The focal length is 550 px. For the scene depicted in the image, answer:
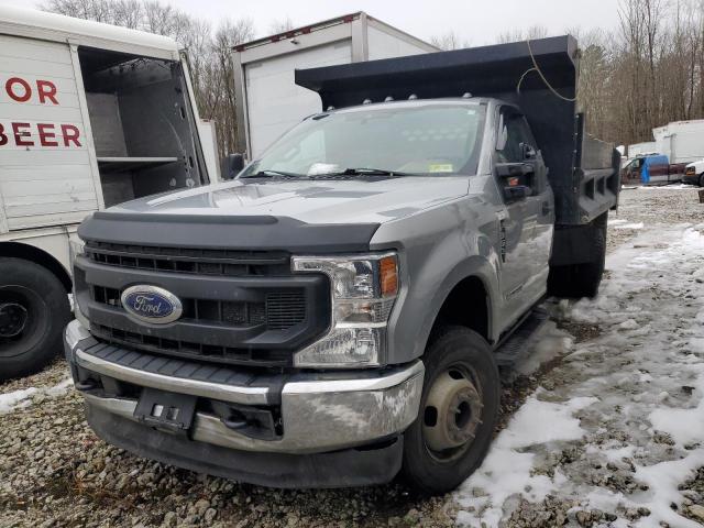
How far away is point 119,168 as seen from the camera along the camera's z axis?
6488mm

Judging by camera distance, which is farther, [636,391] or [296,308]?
[636,391]

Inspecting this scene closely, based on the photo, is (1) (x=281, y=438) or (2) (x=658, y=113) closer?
(1) (x=281, y=438)

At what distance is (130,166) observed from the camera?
636 centimetres

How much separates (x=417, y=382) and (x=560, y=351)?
2.80m

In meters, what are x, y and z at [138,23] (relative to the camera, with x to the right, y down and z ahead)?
(-14.17, -15.92, 36.16)

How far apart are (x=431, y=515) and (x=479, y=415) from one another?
1.66ft

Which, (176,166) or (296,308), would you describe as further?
(176,166)

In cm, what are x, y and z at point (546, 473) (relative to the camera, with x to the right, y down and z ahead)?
(96, 104, 270)

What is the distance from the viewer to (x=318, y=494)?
2652 mm

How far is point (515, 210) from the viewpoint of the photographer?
3.29 meters

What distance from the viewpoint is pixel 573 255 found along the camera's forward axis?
507cm

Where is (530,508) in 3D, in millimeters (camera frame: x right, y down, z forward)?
(799, 1094, 2439)

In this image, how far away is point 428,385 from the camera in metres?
2.31

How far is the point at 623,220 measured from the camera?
13.0 meters

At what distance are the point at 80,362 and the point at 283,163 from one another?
72.7 inches

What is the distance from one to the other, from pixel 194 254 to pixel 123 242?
398mm

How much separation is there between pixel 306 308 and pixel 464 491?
1292mm

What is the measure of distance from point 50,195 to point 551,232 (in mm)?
4048

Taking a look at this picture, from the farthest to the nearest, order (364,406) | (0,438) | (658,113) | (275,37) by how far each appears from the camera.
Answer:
(658,113)
(275,37)
(0,438)
(364,406)

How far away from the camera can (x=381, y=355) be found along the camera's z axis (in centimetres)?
202

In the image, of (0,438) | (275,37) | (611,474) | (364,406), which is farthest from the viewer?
(275,37)

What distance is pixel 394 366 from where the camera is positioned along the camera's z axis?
208cm
